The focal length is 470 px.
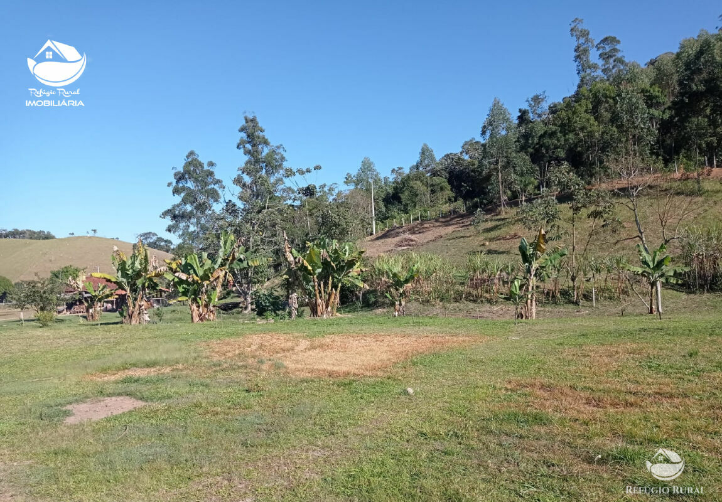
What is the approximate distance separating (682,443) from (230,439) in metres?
4.42

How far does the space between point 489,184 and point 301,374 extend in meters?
39.7

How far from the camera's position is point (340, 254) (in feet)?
65.3

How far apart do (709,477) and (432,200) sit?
2167 inches

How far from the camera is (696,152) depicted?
32156 mm

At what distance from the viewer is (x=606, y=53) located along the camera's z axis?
56.3 metres

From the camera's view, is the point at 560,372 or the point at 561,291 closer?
the point at 560,372

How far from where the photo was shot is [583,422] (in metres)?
4.93

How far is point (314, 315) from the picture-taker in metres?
20.5

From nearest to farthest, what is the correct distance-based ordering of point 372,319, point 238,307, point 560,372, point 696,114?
point 560,372
point 372,319
point 238,307
point 696,114

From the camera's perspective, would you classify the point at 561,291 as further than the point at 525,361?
Yes

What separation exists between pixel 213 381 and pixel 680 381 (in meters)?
6.98

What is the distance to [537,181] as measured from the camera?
1601 inches

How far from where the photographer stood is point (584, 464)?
4.02 metres

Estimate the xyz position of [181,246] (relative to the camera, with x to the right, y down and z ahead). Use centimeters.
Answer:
(-1912, -50, 5009)

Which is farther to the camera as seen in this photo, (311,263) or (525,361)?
(311,263)

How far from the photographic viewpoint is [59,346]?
41.3 feet

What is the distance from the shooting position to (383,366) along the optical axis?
870 cm

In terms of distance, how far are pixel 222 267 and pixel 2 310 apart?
3193 cm

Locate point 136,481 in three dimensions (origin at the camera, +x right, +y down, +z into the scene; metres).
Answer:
(-1.98, 2.04, 4.15)

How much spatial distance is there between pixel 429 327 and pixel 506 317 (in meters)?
4.66

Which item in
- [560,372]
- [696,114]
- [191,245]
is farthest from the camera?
[191,245]

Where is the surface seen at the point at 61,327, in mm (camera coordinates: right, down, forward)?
(-12259, 3119, 19203)
